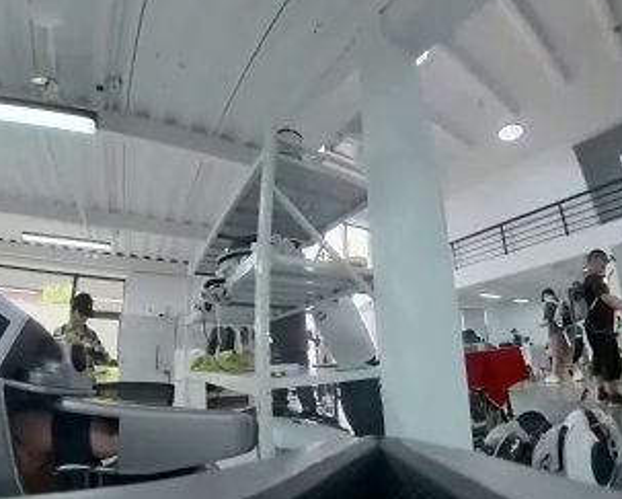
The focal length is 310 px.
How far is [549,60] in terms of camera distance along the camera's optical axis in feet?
12.585

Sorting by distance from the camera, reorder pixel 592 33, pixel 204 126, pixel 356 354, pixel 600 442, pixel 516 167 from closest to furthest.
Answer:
pixel 600 442 < pixel 356 354 < pixel 204 126 < pixel 592 33 < pixel 516 167

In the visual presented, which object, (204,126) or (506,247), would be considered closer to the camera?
(204,126)

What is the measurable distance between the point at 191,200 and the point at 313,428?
291.8cm

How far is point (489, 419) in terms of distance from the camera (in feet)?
6.612

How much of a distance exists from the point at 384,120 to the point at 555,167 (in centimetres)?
549.3

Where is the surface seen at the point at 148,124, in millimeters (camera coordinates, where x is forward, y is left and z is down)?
(2167, 1195, -904)

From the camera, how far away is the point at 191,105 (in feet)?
6.862

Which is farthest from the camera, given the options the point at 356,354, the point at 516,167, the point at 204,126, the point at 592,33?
the point at 516,167

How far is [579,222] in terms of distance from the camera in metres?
4.096

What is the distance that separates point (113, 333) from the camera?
472.3 cm

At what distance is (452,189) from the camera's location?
672.6cm

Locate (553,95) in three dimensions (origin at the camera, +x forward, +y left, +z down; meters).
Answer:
(4.582, -4.509, -3.175)

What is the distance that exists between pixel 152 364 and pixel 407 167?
15.784ft

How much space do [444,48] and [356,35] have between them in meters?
3.428

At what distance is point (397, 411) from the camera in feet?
2.975

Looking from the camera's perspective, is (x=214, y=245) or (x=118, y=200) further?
(x=118, y=200)

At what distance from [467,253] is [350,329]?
534.5 centimetres

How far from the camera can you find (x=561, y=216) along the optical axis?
436.7cm

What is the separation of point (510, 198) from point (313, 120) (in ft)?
17.281

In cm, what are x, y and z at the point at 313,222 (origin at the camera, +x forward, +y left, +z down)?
(170.2, -0.9, -14.5)

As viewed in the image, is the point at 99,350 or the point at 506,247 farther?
the point at 506,247

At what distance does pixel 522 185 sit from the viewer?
5.187 m
